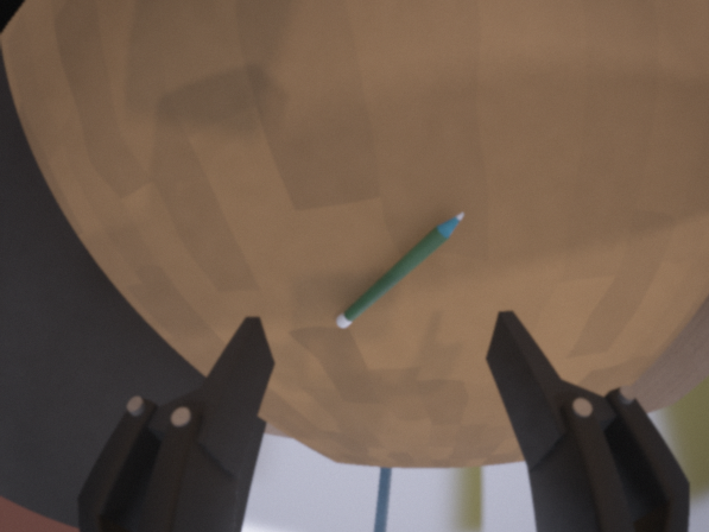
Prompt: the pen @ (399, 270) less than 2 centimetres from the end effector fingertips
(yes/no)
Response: No.

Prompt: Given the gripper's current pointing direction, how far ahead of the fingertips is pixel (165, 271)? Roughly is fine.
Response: 8 centimetres.

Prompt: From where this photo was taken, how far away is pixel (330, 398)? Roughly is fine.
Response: 27 centimetres.

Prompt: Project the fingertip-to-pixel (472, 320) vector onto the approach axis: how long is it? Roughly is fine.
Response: 6 centimetres.

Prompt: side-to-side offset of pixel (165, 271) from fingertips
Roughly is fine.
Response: Left 14 centimetres.

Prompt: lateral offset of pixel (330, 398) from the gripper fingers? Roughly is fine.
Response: Left 5 centimetres.

